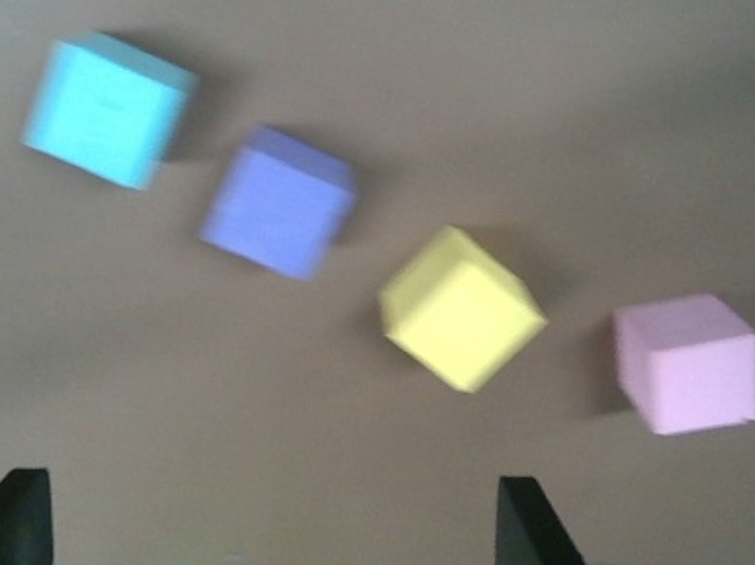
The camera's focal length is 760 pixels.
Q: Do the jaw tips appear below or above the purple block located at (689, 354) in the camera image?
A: Below
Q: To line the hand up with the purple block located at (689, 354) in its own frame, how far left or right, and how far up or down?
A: Right: 22.3 centimetres, down: 3.6 centimetres
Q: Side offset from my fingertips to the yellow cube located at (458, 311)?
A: Right: 8.7 centimetres
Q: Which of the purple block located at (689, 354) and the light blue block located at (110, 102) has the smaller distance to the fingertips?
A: The light blue block
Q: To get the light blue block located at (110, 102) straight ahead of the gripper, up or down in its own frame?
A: Up
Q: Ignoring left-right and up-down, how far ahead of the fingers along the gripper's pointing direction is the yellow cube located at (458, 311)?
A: Approx. 26.9 centimetres
